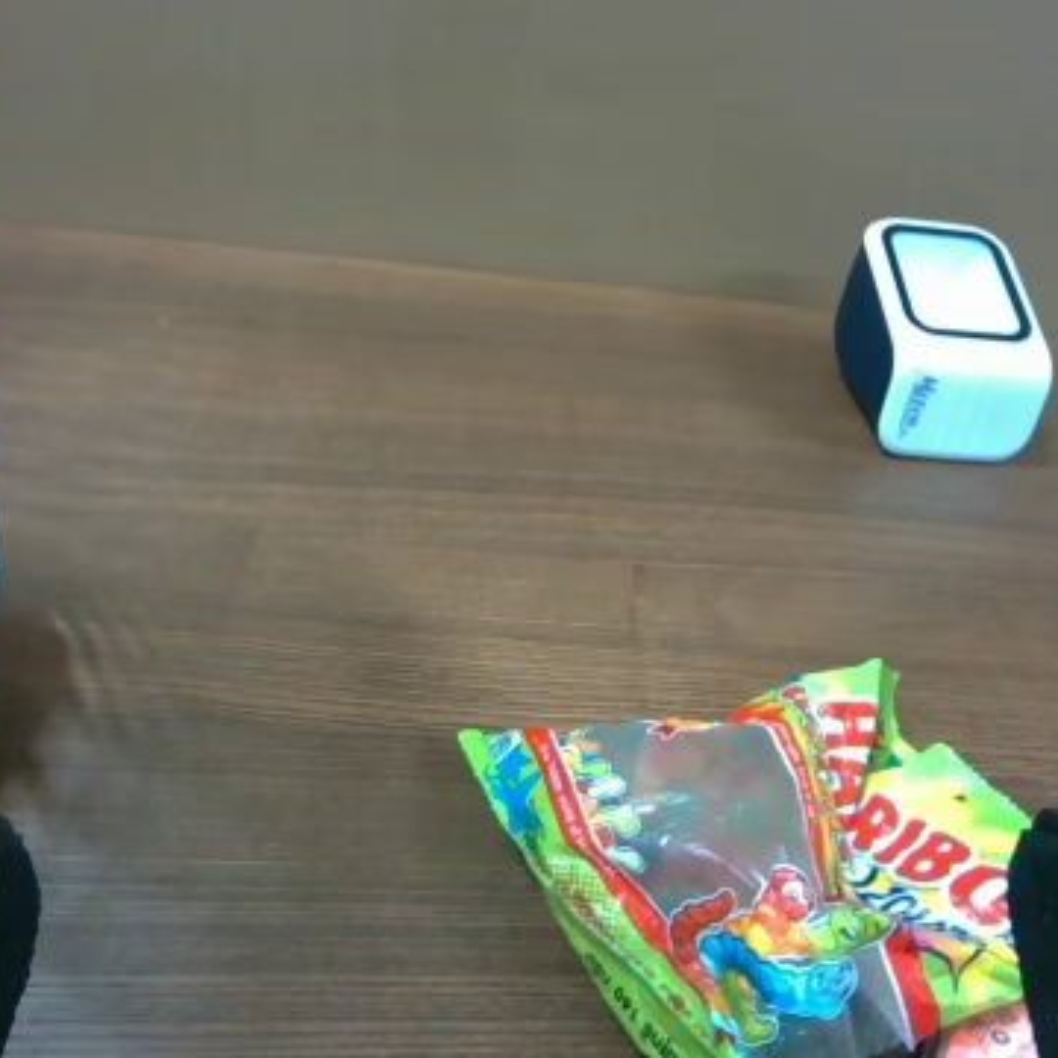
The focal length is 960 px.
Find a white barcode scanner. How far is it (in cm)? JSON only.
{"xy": [941, 342], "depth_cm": 48.5}
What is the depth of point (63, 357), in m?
0.490
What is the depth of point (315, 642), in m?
0.363
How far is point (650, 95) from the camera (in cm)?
55.8
